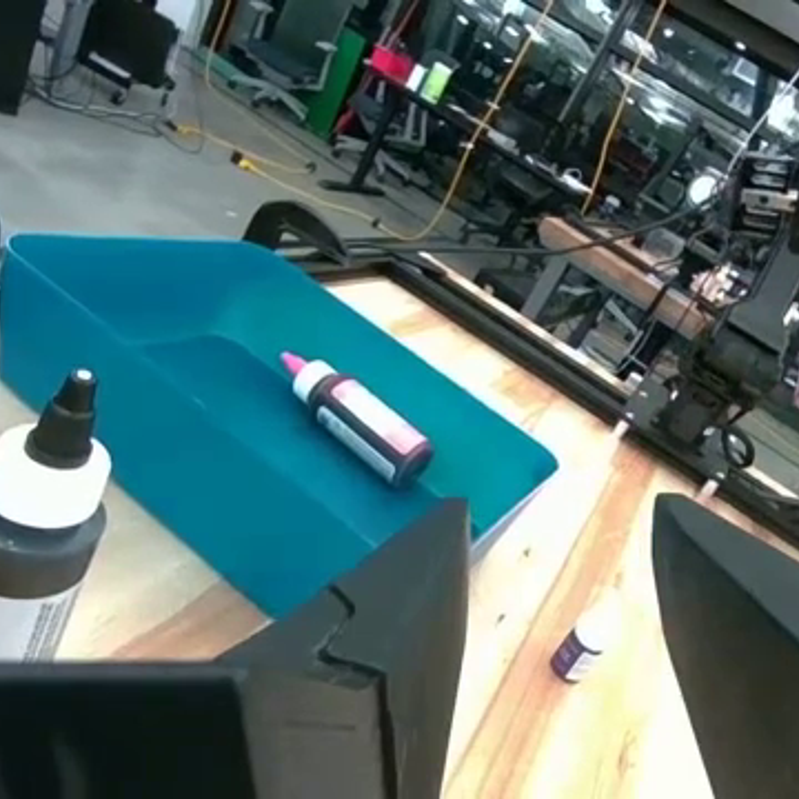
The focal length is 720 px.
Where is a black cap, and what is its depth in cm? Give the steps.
Location: (61, 440)
Edges: (47, 465), (95, 388)
Apparent size = sqrt((95 - 47)^2 + (465 - 388)^2) = 91 px
True size: about 2.3 cm
Distance = focal length * true size / apparent size = 720 * 2.3 / 91 = 18.2 cm
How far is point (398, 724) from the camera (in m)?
0.06
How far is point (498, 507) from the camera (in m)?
0.45
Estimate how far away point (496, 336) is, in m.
0.80
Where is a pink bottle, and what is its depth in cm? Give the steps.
Location: (356, 418)
Edges: (333, 435), (369, 393)
Apparent size = sqrt((369 - 333)^2 + (435 - 393)^2) = 55 px
True size: about 3.4 cm
Distance = focal length * true size / apparent size = 720 * 3.4 / 55 = 44.5 cm
